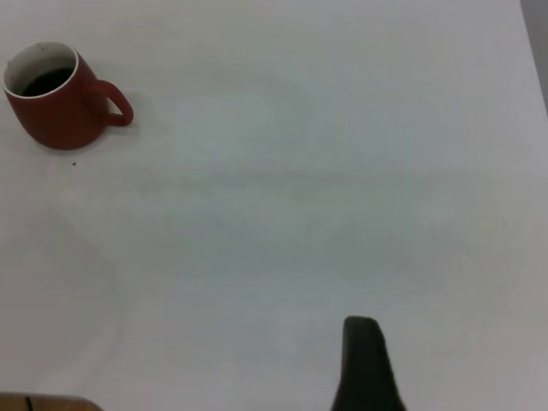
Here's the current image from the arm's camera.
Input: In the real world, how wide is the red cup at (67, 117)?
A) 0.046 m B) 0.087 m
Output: B) 0.087 m
